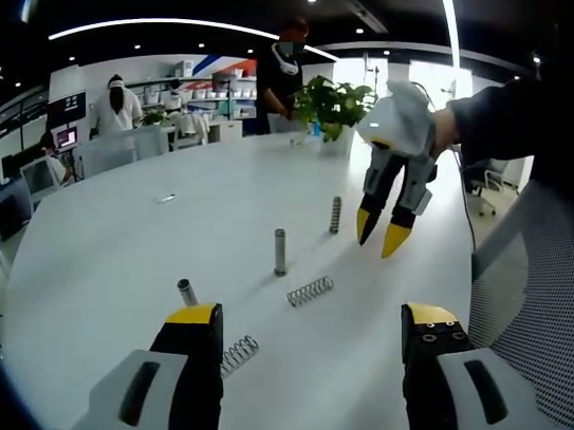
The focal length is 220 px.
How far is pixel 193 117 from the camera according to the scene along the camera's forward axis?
228.2 centimetres

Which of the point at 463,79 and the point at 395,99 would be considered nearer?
the point at 395,99

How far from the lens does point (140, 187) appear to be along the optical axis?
1.798 ft

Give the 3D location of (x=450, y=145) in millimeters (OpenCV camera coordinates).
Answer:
(208, -89, 218)

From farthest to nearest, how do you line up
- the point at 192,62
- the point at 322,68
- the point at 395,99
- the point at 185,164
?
1. the point at 322,68
2. the point at 192,62
3. the point at 185,164
4. the point at 395,99

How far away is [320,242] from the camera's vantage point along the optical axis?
0.325 m

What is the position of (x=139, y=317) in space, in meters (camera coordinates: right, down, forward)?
(-0.158, 0.108, 0.180)

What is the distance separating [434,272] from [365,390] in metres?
0.199

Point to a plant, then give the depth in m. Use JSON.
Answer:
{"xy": [330, 108], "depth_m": 0.742}

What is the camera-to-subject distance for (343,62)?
12.033ft

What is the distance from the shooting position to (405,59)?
2987mm

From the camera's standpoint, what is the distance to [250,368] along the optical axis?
0.494 feet

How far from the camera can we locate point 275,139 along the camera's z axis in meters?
1.269

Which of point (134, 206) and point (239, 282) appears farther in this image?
point (134, 206)

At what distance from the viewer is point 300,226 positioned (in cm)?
36.7

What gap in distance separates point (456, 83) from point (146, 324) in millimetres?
4558

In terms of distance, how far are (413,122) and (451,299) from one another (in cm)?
21.2

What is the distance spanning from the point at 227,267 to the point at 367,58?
4.660m
